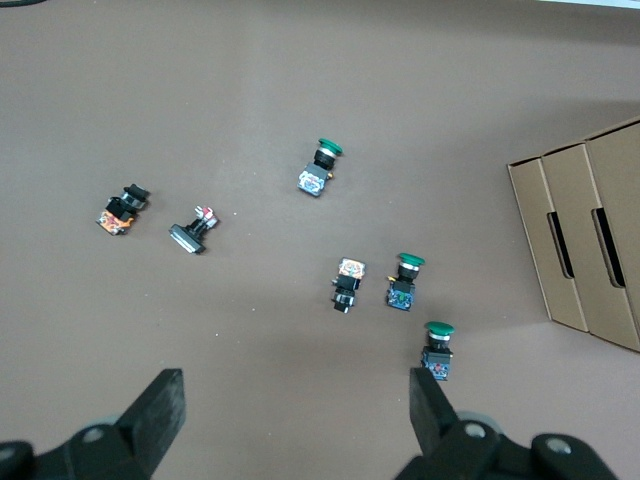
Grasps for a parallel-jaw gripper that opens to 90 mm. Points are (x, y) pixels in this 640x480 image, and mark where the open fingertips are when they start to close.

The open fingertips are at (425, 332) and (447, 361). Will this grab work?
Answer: No

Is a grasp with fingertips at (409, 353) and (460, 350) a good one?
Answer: Yes

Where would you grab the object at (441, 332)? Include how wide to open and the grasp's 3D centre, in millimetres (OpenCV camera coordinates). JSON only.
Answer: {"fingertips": [[416, 344], [455, 349]], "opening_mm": 59, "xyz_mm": [169, 158, 574]}

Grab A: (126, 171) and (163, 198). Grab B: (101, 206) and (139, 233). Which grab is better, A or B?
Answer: B

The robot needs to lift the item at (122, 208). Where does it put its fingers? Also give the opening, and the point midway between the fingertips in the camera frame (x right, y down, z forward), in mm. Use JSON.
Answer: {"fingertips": [[105, 196], [153, 216]], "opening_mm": 78, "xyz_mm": [-288, -52, 573]}

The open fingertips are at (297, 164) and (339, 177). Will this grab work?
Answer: Yes

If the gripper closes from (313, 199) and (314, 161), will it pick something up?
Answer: No

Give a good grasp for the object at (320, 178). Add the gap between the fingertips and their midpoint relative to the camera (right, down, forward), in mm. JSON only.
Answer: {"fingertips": [[303, 160], [336, 177]], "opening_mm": 55, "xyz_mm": [-4, -107, 572]}

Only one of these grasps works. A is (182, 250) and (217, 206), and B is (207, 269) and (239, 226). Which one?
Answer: A

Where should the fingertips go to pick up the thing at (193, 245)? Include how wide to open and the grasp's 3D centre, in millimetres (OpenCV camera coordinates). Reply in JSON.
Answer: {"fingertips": [[183, 215], [212, 250]], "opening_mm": 67, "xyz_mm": [-185, -13, 574]}

